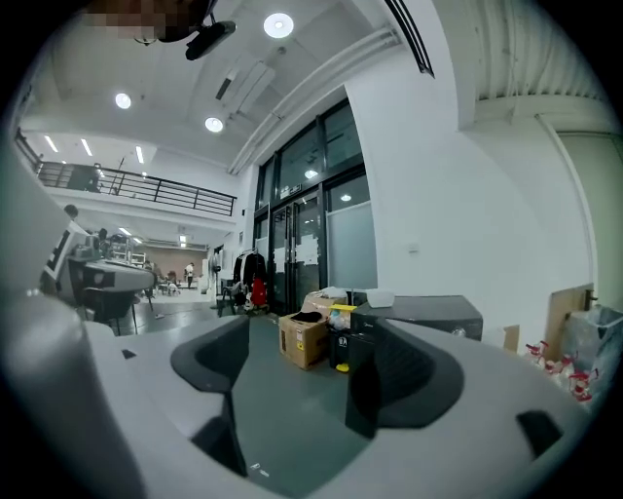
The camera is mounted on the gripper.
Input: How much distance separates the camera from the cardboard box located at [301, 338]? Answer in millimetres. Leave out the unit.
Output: 1289
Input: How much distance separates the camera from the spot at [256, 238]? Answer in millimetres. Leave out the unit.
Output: 3930
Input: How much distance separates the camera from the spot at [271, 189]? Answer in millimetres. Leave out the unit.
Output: 3491
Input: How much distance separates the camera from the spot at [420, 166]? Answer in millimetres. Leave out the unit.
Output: 1161
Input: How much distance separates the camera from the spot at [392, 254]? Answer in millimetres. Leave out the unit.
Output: 1352
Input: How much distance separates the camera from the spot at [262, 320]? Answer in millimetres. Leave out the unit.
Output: 2664
